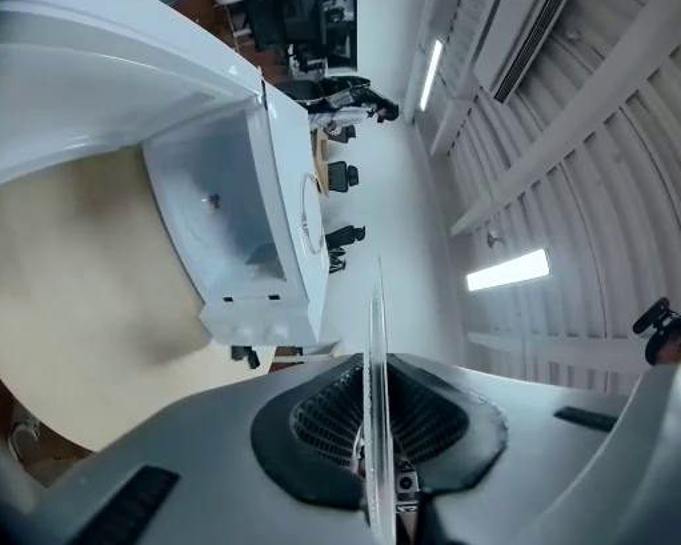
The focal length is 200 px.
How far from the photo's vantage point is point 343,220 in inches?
130.82

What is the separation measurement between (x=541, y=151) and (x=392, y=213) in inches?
93.23

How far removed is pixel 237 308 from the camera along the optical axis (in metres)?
0.401

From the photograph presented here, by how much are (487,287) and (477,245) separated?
1.361m

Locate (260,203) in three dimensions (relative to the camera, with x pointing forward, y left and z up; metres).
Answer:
(0.513, 0.217, 0.181)

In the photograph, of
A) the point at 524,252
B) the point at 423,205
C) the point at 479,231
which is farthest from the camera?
the point at 423,205

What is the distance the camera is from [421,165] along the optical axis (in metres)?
3.335

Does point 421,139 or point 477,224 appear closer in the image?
point 477,224

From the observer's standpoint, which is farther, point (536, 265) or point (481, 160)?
point (481, 160)

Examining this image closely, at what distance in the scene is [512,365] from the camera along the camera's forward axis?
6.656ft

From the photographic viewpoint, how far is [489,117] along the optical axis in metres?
1.823

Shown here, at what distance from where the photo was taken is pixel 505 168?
1.793 metres

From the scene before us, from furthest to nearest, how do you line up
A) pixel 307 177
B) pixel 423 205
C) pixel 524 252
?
pixel 423 205, pixel 524 252, pixel 307 177

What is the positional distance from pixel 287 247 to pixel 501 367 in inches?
134.88

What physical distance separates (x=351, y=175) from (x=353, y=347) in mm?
2700

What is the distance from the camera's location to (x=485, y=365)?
265.3 centimetres

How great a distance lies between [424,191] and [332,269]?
218.9 cm

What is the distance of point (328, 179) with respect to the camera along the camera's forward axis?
9.709ft

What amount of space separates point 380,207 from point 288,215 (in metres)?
3.247

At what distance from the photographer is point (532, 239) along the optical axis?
1.610m

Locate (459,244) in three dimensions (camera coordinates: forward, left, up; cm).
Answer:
(301.0, -198.7, 45.7)

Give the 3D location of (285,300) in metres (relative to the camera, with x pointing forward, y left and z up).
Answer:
(0.391, 0.106, -0.054)

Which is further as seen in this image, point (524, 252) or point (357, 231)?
point (357, 231)
